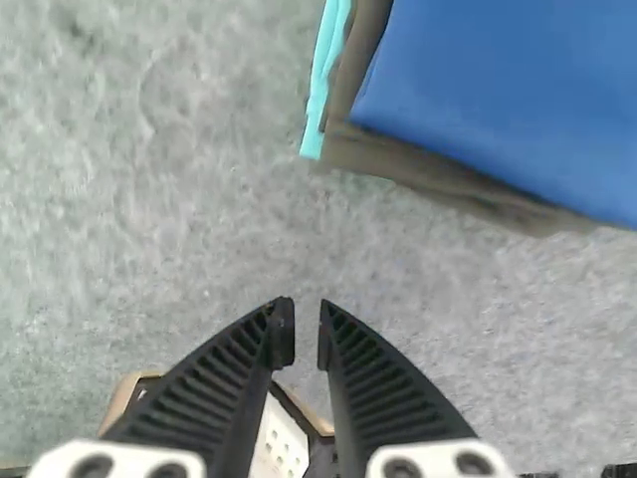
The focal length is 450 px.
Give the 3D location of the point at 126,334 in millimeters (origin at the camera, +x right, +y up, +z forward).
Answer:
(-107, -50, 240)

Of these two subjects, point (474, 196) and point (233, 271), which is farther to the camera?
point (233, 271)

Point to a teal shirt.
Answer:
(323,80)

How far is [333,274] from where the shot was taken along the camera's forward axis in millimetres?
238

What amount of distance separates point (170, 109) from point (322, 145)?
8.2cm

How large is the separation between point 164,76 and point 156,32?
1.9 centimetres

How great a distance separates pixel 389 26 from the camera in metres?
0.155

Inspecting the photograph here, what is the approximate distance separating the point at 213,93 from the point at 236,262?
8.4 cm

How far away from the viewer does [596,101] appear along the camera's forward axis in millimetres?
156

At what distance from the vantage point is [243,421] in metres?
0.093

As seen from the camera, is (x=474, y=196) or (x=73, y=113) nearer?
(x=474, y=196)

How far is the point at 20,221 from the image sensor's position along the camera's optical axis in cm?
22.0

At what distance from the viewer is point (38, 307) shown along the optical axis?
0.763 feet

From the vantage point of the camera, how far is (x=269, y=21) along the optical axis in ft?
0.669

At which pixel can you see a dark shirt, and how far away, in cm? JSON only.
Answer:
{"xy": [438, 175], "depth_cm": 17.8}

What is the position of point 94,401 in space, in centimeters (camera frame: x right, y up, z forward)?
(-12.9, -9.0, 24.9)

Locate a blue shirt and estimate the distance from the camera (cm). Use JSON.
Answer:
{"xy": [498, 90], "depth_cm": 15.0}

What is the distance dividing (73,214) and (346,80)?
0.150 m

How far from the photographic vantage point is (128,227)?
0.736ft

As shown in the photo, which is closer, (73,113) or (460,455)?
(460,455)
